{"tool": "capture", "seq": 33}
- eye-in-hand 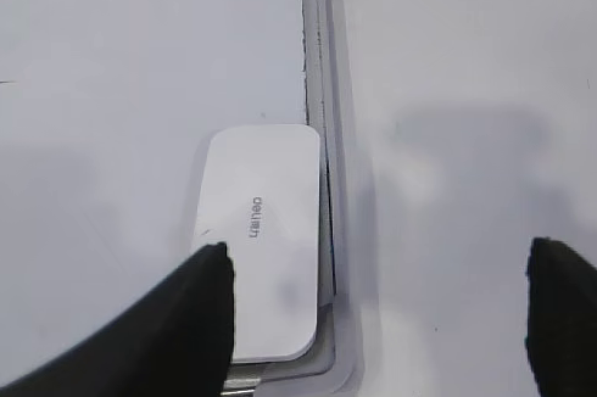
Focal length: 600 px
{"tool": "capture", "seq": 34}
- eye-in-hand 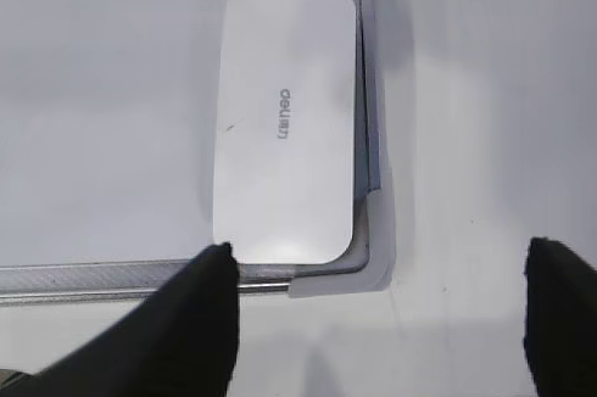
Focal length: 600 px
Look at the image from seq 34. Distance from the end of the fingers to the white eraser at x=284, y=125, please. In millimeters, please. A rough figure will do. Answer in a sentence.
The gap is 151 mm.
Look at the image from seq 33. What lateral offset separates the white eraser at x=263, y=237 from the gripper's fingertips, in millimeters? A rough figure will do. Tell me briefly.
For the white eraser at x=263, y=237: 52 mm to the left.
